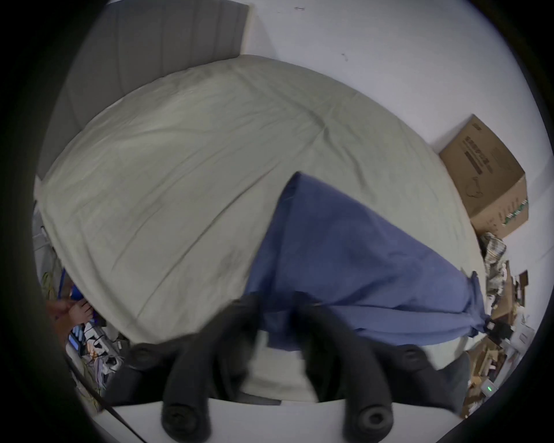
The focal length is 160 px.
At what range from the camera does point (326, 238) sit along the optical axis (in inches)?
6.46

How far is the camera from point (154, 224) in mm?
119

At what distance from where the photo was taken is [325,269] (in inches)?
5.98

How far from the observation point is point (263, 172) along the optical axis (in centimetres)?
17.4

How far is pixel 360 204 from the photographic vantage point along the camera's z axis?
0.194m

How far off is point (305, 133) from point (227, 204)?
0.181m

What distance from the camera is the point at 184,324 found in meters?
0.093

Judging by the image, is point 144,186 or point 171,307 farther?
point 144,186

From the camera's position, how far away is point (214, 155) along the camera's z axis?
6.73 inches

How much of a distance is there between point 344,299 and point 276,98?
37.2 centimetres

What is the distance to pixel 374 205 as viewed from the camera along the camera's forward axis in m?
0.204

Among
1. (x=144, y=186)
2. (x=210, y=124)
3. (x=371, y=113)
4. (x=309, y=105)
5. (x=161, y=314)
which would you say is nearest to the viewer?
(x=161, y=314)

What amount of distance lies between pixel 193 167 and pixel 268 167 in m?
0.084

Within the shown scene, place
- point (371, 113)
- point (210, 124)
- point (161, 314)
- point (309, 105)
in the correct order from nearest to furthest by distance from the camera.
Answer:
point (161, 314)
point (210, 124)
point (309, 105)
point (371, 113)

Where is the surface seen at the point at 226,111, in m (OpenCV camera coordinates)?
(-0.084, -0.182, 0.219)

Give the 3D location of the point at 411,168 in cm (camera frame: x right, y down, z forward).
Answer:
(35.5, -14.1, 32.1)

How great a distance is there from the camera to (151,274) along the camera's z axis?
3.96 inches

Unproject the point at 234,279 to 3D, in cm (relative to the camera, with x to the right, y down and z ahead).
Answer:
(-3.3, 4.4, 11.9)

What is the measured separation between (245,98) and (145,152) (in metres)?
0.211

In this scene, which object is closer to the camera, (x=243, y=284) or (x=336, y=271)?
(x=243, y=284)

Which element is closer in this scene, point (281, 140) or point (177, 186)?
point (177, 186)

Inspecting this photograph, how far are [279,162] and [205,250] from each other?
130 mm

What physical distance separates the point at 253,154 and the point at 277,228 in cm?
9.8
